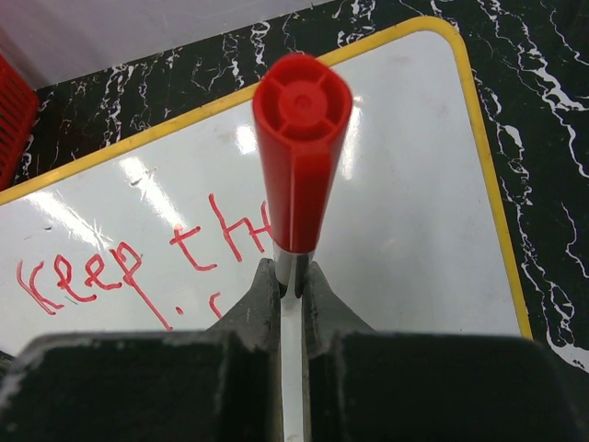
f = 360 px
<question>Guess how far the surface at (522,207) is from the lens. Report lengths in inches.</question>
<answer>11.3 inches</answer>
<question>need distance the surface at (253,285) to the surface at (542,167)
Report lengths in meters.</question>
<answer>0.293 meters</answer>
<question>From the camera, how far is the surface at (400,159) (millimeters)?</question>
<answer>176 millimeters</answer>
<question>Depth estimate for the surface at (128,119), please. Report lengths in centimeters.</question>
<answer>46.3 centimeters</answer>
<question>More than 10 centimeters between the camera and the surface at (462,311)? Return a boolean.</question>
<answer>True</answer>
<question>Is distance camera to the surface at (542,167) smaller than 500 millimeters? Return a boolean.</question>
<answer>True</answer>
